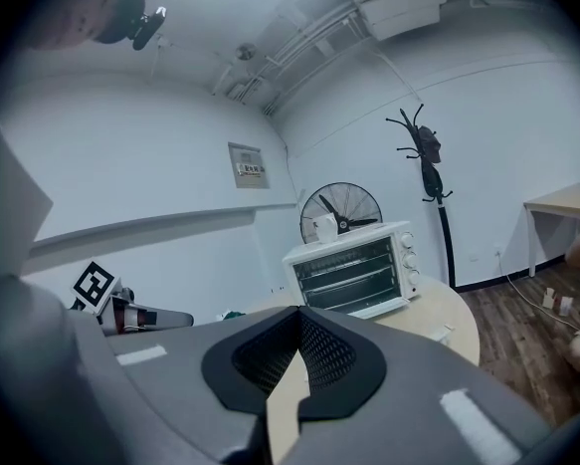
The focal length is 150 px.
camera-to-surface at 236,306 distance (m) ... 1.281
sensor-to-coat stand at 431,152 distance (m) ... 0.693
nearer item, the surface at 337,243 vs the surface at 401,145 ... surface at 337,243
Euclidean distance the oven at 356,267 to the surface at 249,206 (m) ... 1.251
